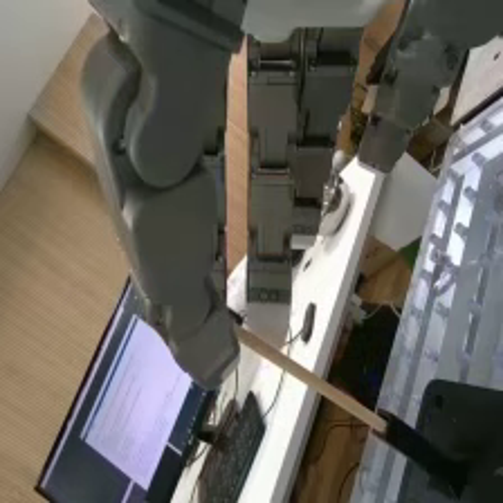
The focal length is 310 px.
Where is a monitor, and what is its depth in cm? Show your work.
Position in the image: (133, 423)
Endpoints: (81, 388), (194, 439)
Apparent size = sqrt((194 - 81)^2 + (439 - 388)^2) = 124 px
True size ≈ 31.9 cm
Distance from the camera = focal length * true size / apparent size = 310 * 31.9 / 124 = 79.8 cm
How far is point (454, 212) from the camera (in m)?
0.24
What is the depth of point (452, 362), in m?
0.20
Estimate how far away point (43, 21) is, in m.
2.30
